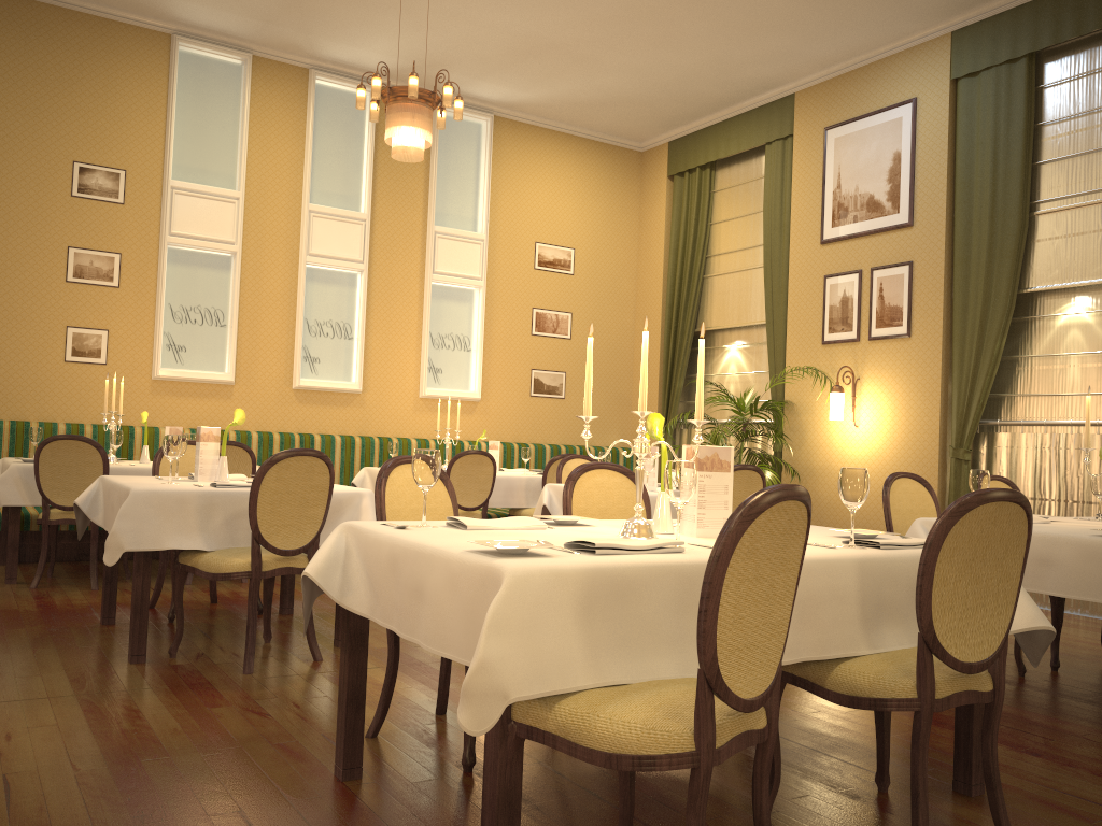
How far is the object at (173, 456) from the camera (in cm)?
446.6
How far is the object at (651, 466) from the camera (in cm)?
605.2
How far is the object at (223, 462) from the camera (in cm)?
480.4
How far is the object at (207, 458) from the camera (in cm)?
481.8
